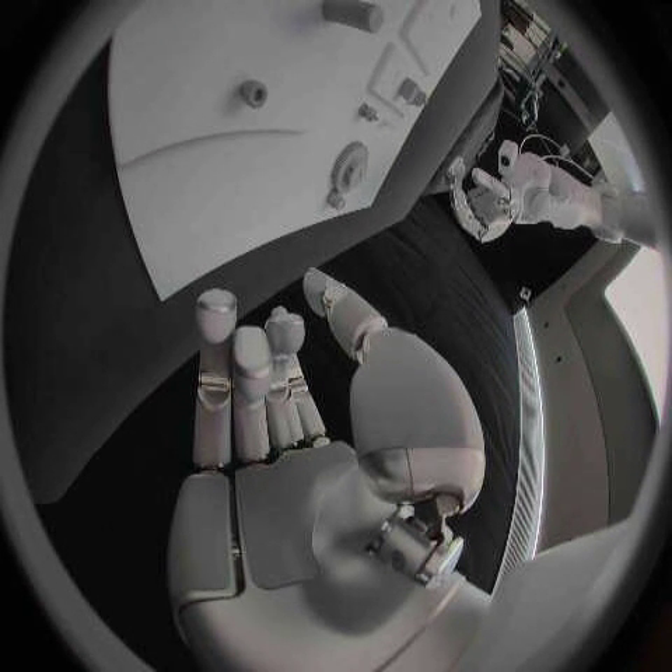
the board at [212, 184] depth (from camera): 10.6 centimeters
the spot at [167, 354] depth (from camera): 18.5 centimeters
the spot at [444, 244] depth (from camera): 154.4 centimeters
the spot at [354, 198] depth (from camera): 28.2 centimeters
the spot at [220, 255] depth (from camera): 16.2 centimeters
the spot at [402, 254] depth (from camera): 143.4 centimeters
